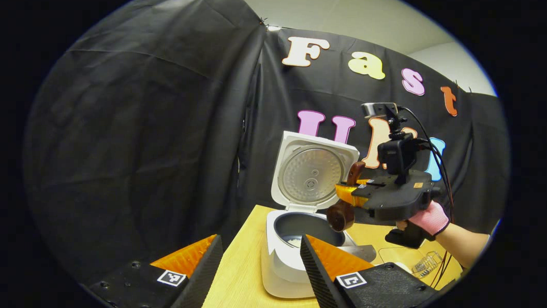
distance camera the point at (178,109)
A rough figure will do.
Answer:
47 cm
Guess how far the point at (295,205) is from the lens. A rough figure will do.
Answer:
48 cm
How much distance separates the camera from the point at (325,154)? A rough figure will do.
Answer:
43 cm
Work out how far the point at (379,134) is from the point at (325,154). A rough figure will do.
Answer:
56 cm
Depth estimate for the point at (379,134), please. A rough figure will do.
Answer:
76 cm
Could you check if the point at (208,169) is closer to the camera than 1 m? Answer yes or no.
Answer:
Yes
